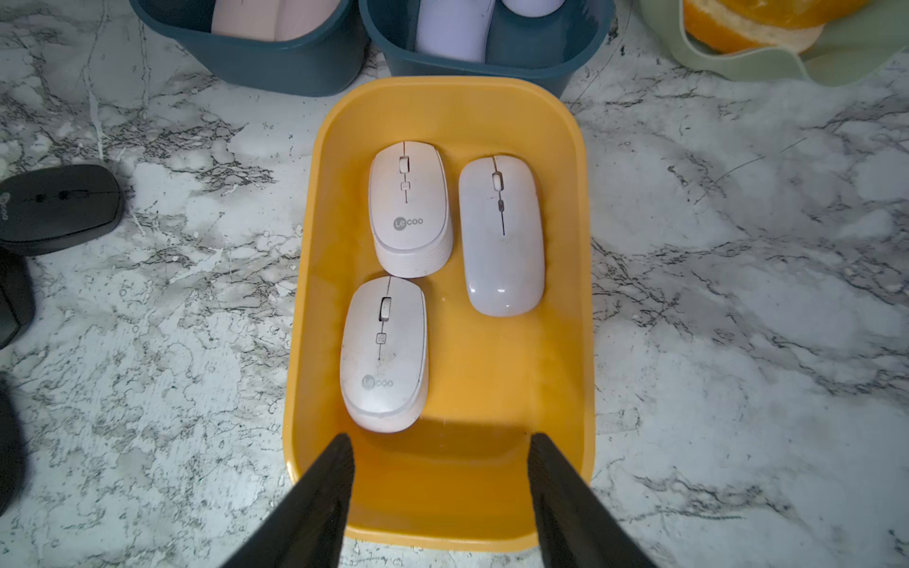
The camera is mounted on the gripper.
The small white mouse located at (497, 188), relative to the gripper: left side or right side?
right
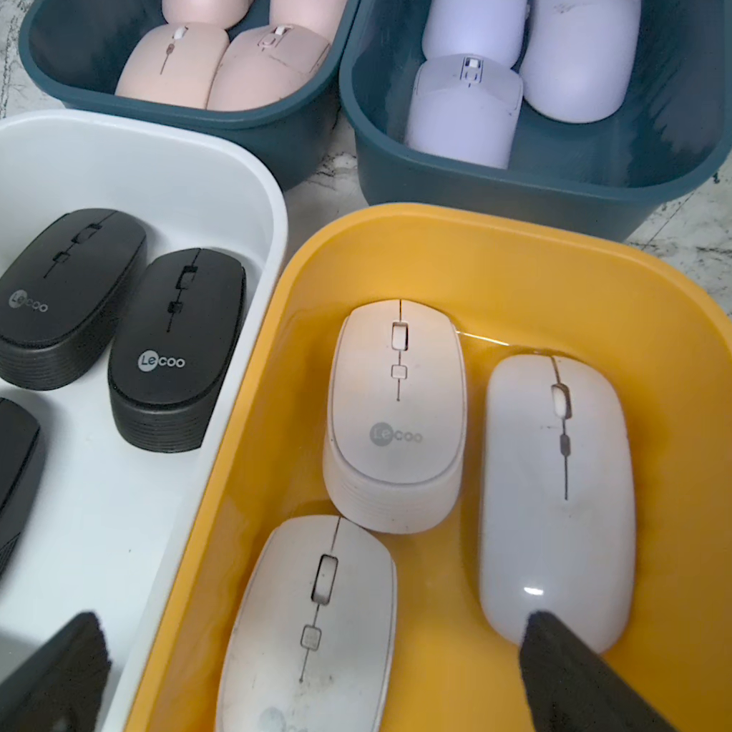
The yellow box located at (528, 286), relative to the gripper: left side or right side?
right
